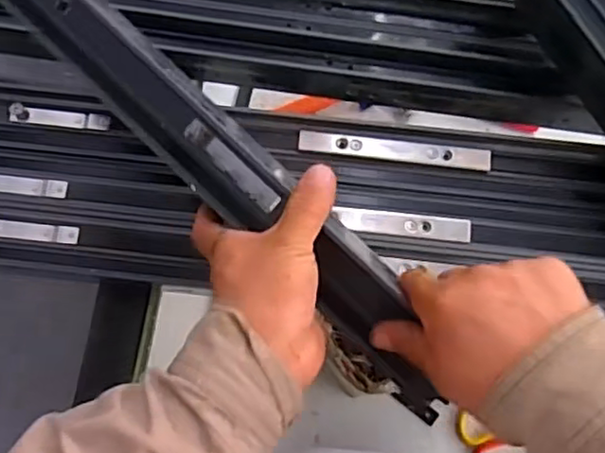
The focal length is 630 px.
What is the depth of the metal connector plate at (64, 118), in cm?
54.9
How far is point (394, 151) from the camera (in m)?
0.533
